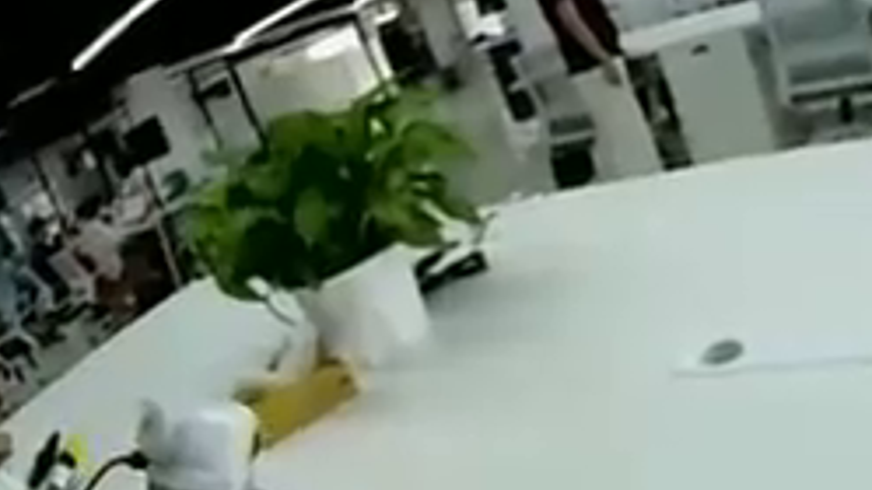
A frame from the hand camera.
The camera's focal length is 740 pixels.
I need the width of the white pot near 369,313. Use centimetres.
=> 13.5cm
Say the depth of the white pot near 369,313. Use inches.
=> 34.3in
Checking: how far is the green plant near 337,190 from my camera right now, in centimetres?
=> 80.6cm
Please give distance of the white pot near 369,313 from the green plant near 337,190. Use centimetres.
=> 15.4cm
